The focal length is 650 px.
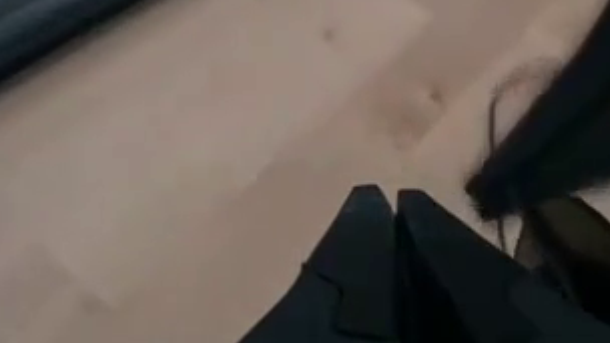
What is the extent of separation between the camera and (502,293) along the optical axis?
0.231 ft

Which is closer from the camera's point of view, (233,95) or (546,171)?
(546,171)

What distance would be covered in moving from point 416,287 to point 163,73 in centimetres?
27.2

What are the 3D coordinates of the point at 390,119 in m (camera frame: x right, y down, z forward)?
(0.043, -0.026, 0.325)

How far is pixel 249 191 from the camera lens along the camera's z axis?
295mm

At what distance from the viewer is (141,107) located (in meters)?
0.32

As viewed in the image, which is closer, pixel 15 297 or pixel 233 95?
pixel 15 297

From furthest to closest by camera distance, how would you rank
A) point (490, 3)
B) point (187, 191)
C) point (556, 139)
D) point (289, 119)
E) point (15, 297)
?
1. point (490, 3)
2. point (289, 119)
3. point (187, 191)
4. point (15, 297)
5. point (556, 139)

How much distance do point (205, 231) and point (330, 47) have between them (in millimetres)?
130

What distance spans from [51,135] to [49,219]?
47mm

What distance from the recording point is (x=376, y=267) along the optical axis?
0.08 m

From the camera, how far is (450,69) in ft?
1.14

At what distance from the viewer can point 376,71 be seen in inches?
13.52

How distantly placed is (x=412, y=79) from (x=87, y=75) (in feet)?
0.55

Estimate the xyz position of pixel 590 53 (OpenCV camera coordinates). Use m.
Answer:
(0.062, -0.025, 0.135)

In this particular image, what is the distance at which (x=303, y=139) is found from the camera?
12.37 inches

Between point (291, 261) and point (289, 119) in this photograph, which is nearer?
point (291, 261)

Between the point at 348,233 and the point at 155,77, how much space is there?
0.870 ft

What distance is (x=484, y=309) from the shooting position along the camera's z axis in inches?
2.66

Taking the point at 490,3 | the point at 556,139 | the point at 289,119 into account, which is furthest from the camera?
the point at 490,3

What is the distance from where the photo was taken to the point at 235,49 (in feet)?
1.15

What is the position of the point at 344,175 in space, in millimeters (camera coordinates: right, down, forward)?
(18, 1, 303)
